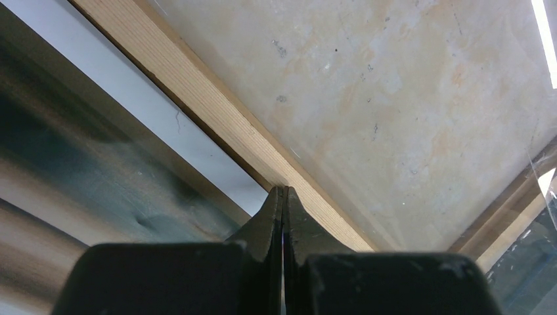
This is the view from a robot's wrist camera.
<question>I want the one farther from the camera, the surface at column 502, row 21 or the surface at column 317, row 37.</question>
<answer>the surface at column 502, row 21</answer>
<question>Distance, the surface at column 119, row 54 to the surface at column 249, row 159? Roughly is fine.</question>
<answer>about 71 mm</answer>
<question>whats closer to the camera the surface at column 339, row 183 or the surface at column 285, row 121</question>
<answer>the surface at column 285, row 121</answer>
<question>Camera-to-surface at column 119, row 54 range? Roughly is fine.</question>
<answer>about 115 mm</answer>
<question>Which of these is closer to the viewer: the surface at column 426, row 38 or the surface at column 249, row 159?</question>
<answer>the surface at column 249, row 159</answer>
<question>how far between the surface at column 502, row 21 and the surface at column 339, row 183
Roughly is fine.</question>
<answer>about 160 mm</answer>
